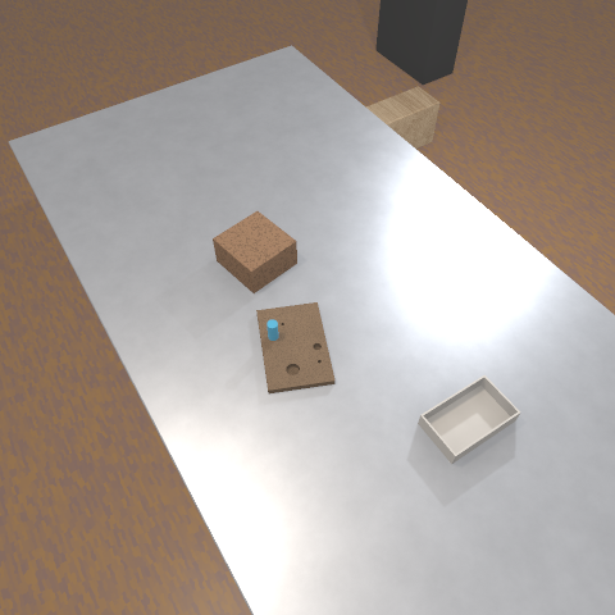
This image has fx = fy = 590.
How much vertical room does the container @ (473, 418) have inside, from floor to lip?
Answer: 1.1 inches.
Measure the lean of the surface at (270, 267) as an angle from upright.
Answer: 1°.
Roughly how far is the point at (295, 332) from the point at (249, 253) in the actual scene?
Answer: 7.2 inches.
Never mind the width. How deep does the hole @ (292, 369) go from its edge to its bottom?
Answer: 0.4 inches.
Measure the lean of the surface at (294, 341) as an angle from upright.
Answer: 90°.
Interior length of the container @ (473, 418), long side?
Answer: 5.3 inches.
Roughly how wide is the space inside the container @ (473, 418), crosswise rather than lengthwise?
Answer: 3.1 inches.
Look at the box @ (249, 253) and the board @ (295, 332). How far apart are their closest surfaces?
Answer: 2.0 inches.
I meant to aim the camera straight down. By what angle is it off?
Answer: 37°.
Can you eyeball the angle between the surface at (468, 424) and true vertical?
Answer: 90°.
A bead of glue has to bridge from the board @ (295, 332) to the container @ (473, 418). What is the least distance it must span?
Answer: 6.1 inches.
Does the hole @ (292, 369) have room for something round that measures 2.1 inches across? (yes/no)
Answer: No.
